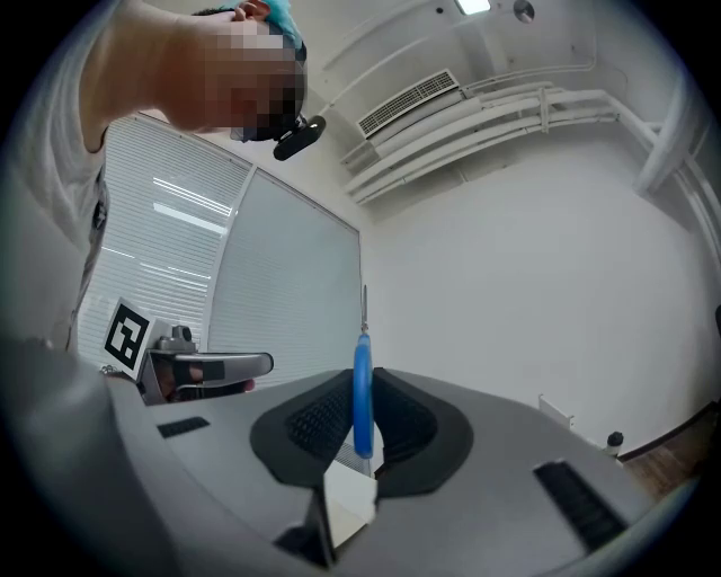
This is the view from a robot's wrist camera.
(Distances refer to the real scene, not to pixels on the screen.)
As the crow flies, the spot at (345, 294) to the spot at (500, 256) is 1.22m.
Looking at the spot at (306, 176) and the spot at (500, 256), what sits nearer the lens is the spot at (500, 256).
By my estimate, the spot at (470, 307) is 1.12m from the camera.
